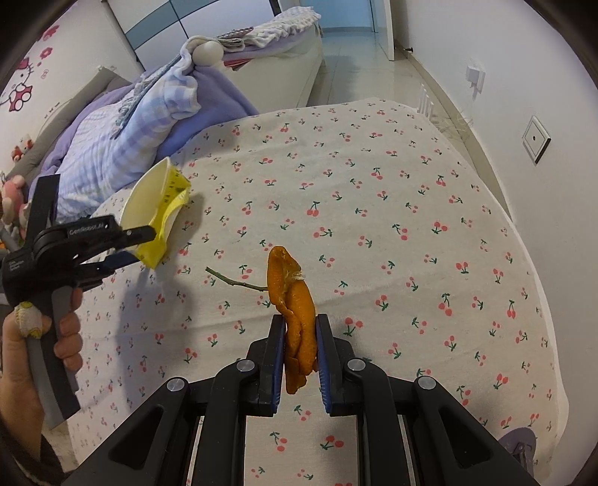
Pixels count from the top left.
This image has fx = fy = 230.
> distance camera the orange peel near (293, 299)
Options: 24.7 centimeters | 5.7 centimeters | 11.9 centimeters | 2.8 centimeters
11.9 centimeters
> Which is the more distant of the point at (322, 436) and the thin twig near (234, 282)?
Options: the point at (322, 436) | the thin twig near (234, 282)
the thin twig near (234, 282)
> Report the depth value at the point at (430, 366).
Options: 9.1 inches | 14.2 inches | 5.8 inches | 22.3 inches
5.8 inches
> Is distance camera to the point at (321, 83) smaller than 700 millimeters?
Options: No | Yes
No
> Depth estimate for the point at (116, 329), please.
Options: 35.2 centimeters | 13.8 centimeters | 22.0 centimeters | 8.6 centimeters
22.0 centimeters
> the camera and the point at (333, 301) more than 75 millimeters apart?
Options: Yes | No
Yes
